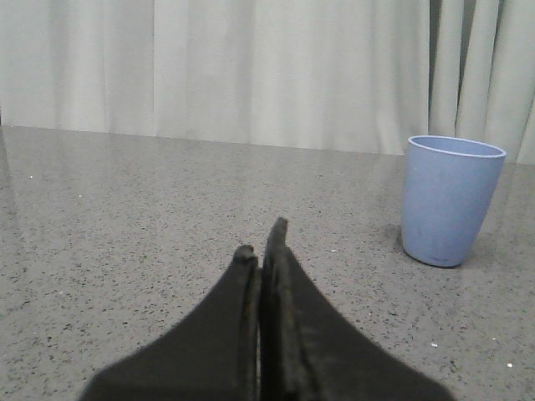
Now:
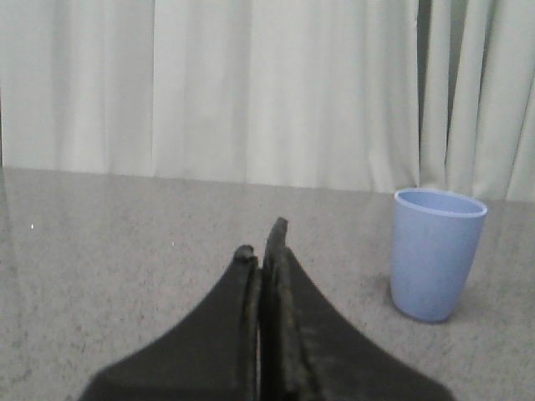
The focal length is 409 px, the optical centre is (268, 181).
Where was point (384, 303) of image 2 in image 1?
[395, 250]
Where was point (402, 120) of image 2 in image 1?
[412, 78]
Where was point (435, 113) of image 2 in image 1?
[447, 71]
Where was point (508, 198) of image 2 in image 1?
[519, 161]
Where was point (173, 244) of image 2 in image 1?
[177, 195]
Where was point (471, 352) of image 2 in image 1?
[486, 295]
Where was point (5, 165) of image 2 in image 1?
[4, 124]
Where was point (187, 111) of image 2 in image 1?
[190, 67]
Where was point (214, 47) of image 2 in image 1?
out of view
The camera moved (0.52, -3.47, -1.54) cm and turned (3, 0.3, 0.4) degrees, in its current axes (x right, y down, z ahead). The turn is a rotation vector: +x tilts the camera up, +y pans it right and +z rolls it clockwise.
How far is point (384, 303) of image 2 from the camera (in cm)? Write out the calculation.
Match in image 1: (395, 250)
Lens distortion: small
With the camera's turn undone = (395, 250) rotated by (-3, -0.3, -0.4) degrees = (394, 271)
Parallax in y = 271 − 303 = -32 px
Pixels from centre = 271 − 181 = 90 px
Depth = (focal length × move down − pixels from centre × move ahead) ÷ parallax = (409 × (-3.47) − 90 × (-1.54)) ÷ (-32) = (-1419.23 − (-138.6)) ÷ (-32) = -1280.63 ÷ (-32) = 40.0 cm
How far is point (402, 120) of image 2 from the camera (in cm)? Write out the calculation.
Match in image 1: (412, 78)
Lens distortion: small
With the camera's turn undone = (412, 78) rotated by (-3, -0.3, -0.4) degrees = (407, 100)
Parallax in y = 100 − 120 = -20 px
Pixels from centre = 100 − 181 = -81 px
Depth = (focal length × move down − pixels from centre × move ahead) ÷ parallax = (409 × (-3.47) − (-81) × (-1.54)) ÷ (-20) = (-1419.23 − 124.74) ÷ (-20) = -1543.97 ÷ (-20) = 77.2 cm
